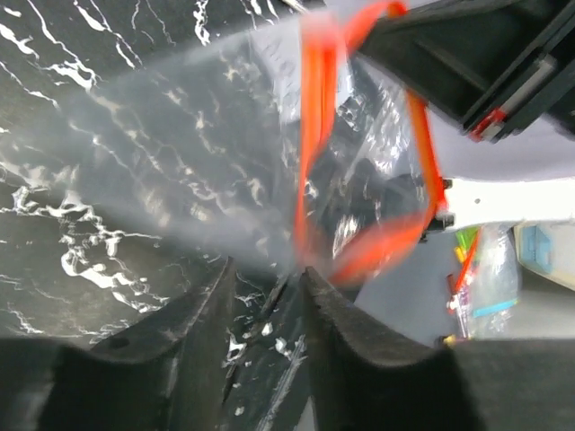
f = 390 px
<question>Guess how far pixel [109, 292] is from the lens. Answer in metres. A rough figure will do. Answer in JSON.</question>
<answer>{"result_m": 0.34}</answer>
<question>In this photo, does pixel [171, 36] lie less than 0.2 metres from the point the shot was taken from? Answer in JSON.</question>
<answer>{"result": false}</answer>
